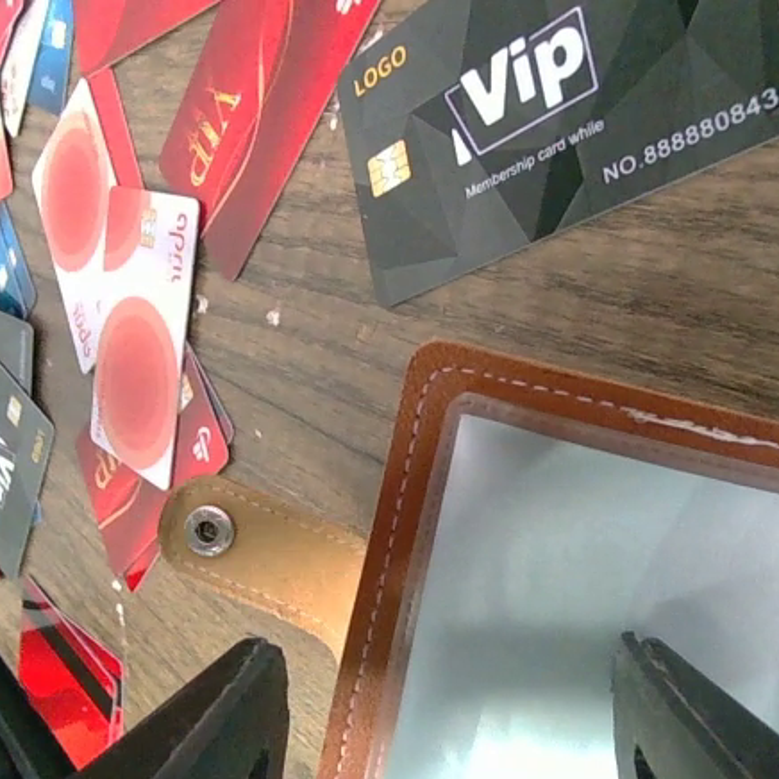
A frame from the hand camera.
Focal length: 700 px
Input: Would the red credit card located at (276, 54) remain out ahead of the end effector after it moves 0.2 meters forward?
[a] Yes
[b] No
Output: b
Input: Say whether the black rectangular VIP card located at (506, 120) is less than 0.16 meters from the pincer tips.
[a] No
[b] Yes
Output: b
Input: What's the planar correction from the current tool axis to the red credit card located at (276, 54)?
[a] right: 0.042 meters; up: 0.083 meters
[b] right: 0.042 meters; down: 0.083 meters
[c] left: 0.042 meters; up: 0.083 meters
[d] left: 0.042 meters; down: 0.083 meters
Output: c
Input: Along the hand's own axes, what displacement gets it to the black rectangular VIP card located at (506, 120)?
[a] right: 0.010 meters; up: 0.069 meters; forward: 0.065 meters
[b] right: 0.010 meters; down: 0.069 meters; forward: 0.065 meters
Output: a
